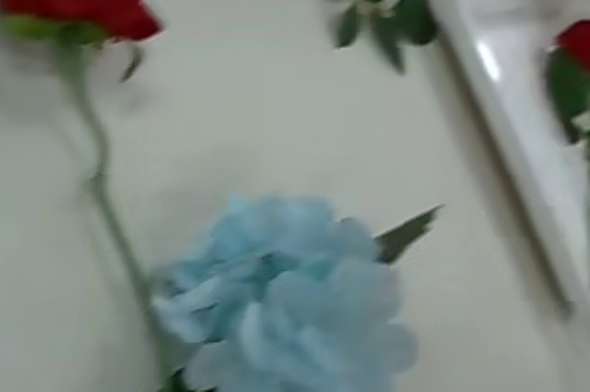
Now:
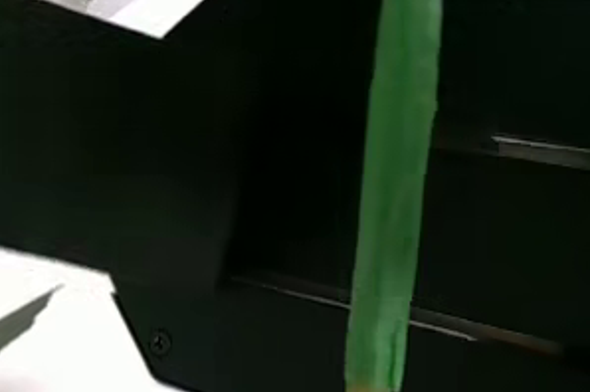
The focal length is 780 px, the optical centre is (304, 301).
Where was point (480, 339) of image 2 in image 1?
out of view
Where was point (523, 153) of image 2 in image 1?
out of view
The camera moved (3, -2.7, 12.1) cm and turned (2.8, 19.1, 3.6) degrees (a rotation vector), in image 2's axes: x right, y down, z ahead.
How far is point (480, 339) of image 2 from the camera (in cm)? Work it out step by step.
Same point in image 1: out of view, so can't triangulate
Estimated depth ≈ 8.9 cm
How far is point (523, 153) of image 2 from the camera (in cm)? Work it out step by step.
Same point in image 1: out of view, so can't triangulate
Estimated depth ≈ 8.8 cm
